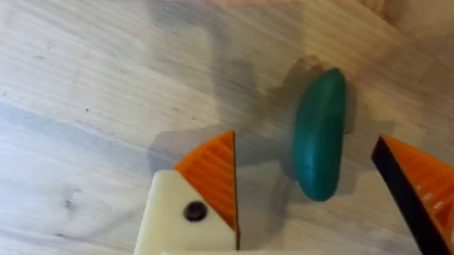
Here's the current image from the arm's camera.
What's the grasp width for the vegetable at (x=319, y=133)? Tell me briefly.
It's about 0.031 m across.
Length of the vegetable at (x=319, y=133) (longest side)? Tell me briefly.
Best guess, 0.082 m.
